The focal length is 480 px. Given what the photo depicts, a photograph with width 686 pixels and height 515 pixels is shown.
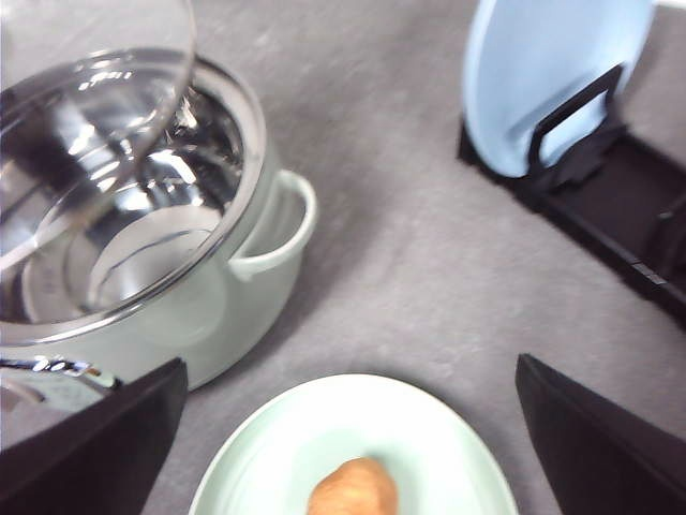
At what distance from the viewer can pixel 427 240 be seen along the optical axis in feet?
1.360

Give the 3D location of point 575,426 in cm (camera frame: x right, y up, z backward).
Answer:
(4.3, -3.3, -9.5)

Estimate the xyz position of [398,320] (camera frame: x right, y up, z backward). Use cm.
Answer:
(3.6, -5.0, -37.9)

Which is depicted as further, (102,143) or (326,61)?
(326,61)

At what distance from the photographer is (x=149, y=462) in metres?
0.094

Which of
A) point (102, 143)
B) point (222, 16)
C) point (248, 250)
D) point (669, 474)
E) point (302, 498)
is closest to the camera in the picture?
point (669, 474)

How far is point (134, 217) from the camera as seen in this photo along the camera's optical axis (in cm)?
42.8

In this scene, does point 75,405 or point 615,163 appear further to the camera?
point 615,163

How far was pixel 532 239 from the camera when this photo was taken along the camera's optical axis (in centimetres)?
40.4

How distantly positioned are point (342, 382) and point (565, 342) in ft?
0.545

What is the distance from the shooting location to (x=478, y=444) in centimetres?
30.2

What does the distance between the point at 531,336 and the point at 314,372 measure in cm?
16.4

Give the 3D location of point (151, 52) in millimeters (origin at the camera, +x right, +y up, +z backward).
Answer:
(-146, 149, -355)

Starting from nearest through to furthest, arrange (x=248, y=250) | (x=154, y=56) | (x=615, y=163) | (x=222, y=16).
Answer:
1. (x=248, y=250)
2. (x=154, y=56)
3. (x=615, y=163)
4. (x=222, y=16)

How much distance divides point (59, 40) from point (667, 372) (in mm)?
759

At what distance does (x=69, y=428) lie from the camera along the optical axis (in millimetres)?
85

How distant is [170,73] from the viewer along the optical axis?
36.3cm

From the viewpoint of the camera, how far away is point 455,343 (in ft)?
1.198

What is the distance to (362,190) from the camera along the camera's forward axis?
45.0cm

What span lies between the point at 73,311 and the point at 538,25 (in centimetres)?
41.2

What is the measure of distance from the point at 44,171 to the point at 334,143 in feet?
0.826

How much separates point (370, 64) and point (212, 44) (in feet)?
0.656

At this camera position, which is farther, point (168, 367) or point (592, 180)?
point (592, 180)
